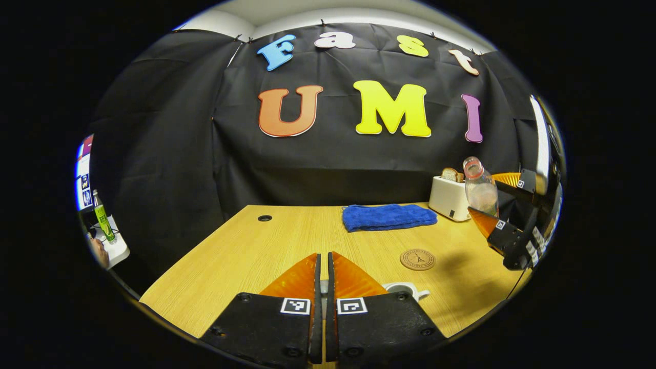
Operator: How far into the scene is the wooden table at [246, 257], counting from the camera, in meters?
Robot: 0.321 meters
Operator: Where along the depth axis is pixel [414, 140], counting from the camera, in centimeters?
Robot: 60.9 centimeters
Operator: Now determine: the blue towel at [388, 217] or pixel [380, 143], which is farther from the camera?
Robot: pixel [380, 143]
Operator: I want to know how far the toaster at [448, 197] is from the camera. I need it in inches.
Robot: 19.5 inches
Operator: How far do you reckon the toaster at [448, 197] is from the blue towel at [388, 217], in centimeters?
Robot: 26.7 centimeters
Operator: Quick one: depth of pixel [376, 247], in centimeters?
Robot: 38.3 centimeters
